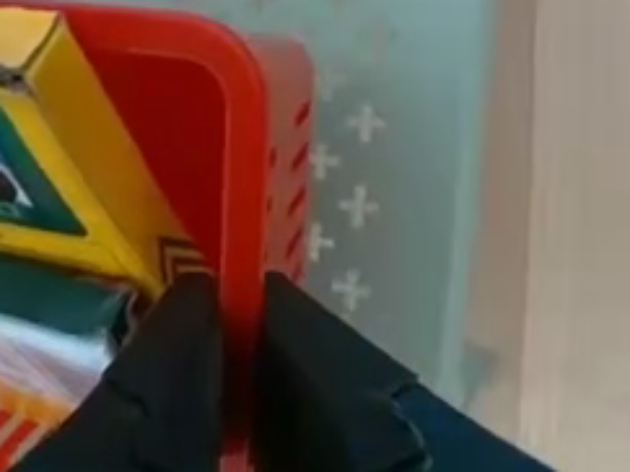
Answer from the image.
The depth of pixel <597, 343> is 302 mm.
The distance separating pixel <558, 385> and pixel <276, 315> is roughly 234 mm.
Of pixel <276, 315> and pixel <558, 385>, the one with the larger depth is pixel <558, 385>.
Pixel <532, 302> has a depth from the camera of 307 mm.
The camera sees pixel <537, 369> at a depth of 309 mm.
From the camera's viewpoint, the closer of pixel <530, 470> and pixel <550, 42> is pixel <530, 470>.
